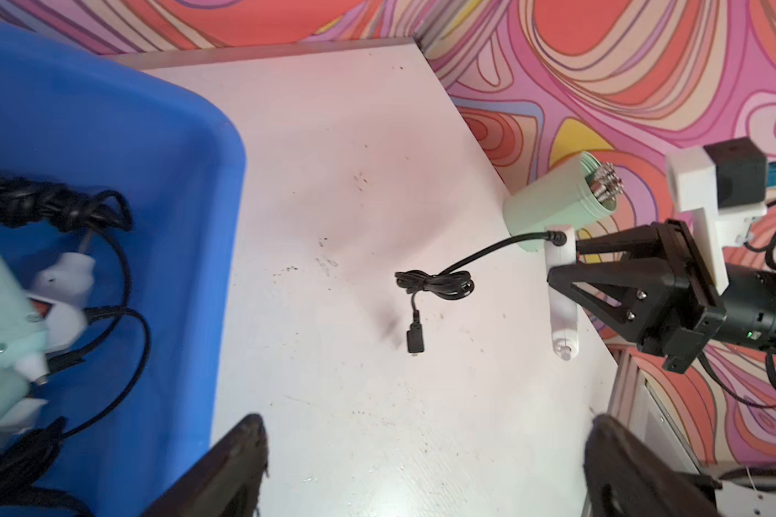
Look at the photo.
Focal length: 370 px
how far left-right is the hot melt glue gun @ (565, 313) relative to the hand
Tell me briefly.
Taken left-right from the claw, the hot melt glue gun @ (565, 313) is located 117 millimetres right.
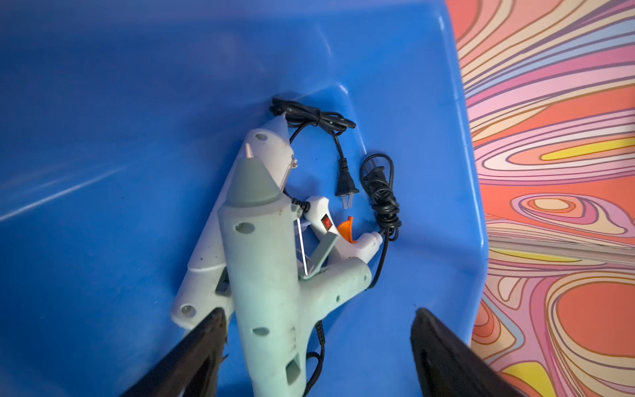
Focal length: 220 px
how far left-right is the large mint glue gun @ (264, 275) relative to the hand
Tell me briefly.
Taken left-right from the claw, the large mint glue gun @ (264, 275) is located 29 millimetres left.
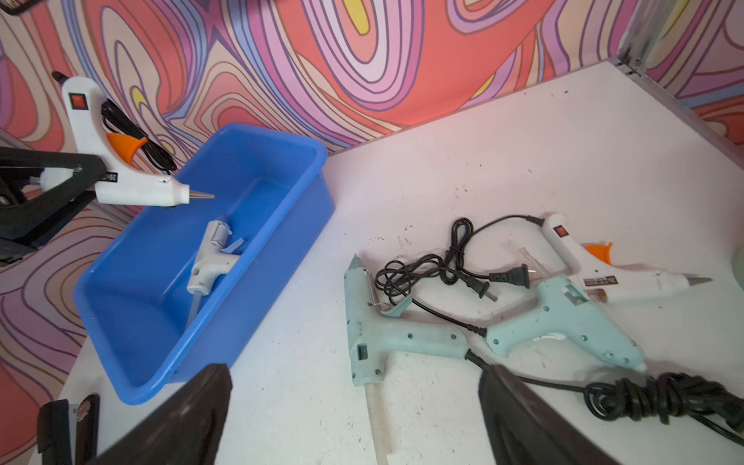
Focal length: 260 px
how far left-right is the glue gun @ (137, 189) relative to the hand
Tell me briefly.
Taken left-right from the claw, the glue gun @ (137, 189) is located 222 millimetres left.
